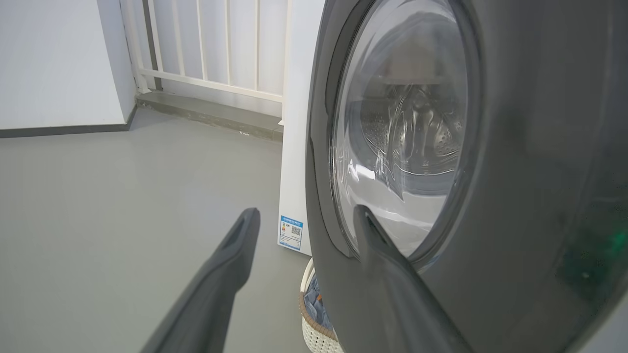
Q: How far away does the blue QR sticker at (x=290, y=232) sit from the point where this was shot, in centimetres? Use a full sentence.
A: Relative to the camera, the blue QR sticker at (x=290, y=232) sits at a depth of 63.4 cm.
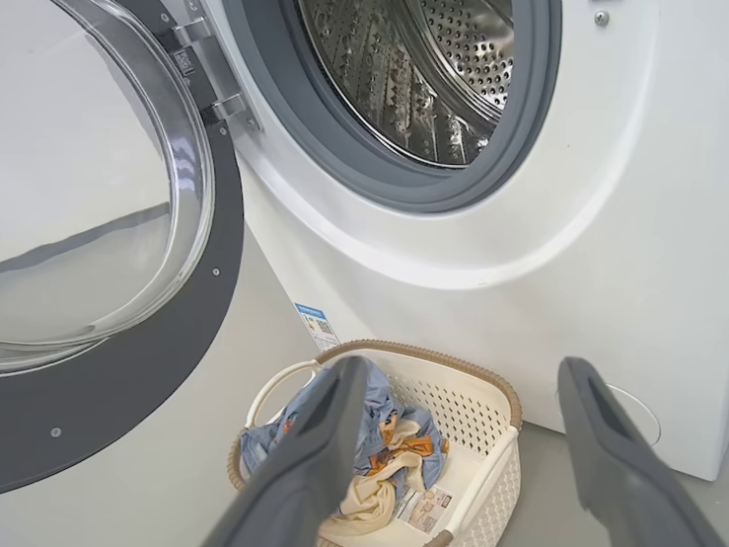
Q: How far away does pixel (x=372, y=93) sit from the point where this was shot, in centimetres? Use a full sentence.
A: Relative to the camera, pixel (x=372, y=93) sits at a depth of 55.1 cm.
